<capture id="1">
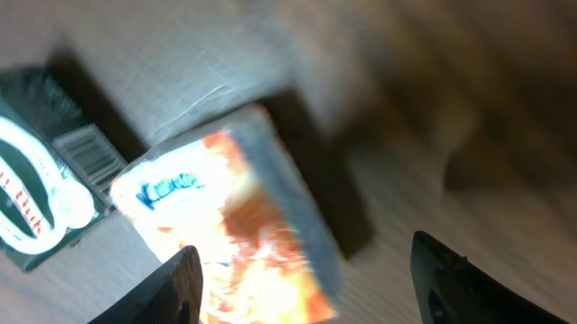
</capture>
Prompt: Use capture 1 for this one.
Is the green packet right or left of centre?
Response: Left.

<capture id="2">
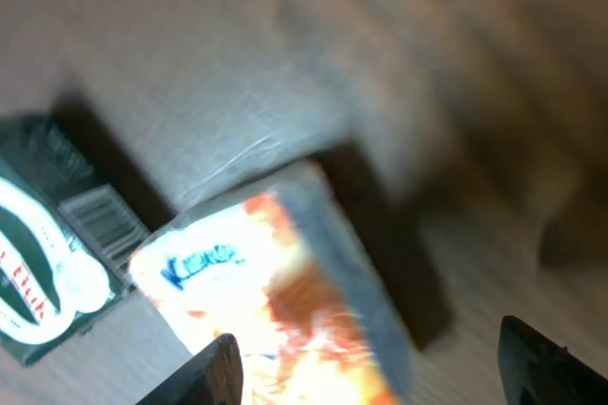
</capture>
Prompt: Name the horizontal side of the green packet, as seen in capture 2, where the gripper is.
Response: Right.

